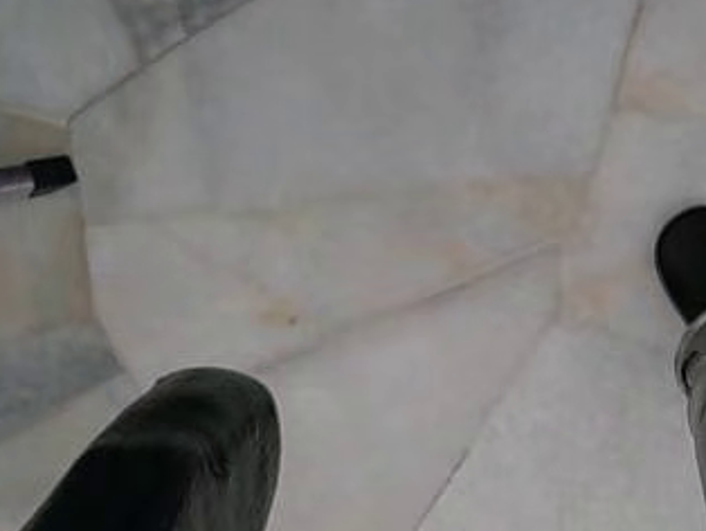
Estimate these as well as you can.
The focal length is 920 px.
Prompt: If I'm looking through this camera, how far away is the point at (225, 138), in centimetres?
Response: It's about 67.7 cm away.

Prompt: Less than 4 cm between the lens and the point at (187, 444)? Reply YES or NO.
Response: NO

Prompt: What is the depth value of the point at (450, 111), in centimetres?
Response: The camera is 62.4 cm from the point at (450, 111).

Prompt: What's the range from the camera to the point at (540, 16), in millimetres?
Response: The depth is 602 mm.

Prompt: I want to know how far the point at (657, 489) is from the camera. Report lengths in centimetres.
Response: Around 59.2 cm.

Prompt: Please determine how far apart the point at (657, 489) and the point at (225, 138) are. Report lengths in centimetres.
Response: I get 39.0 cm.

